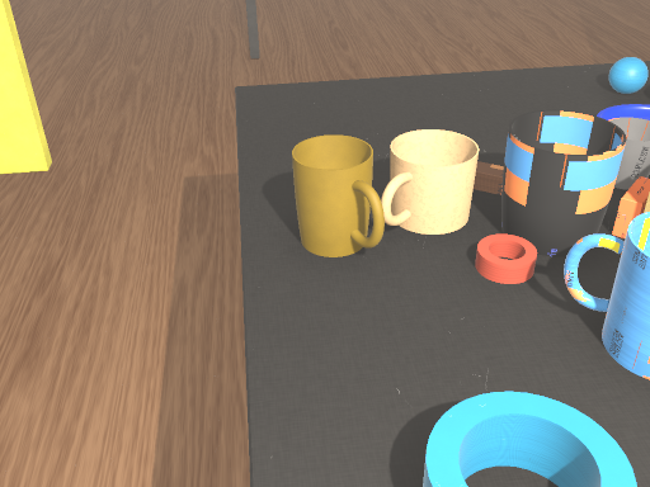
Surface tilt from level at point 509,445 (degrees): 90 degrees
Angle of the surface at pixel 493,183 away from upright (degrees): 1 degree
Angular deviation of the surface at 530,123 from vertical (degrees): 0 degrees
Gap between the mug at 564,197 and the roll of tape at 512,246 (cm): 0.8 cm
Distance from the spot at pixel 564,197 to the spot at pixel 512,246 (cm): 6.5 cm
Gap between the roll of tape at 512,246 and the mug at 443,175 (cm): 4.5 cm
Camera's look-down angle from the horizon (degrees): 33 degrees
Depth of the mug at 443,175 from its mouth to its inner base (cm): 6.9 cm
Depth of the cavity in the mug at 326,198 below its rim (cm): 8.7 cm
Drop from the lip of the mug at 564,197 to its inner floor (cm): 10.3 cm
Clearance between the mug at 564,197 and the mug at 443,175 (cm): 2.4 cm
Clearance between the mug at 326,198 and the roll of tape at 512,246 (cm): 8.8 cm
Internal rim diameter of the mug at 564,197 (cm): 9.5 cm
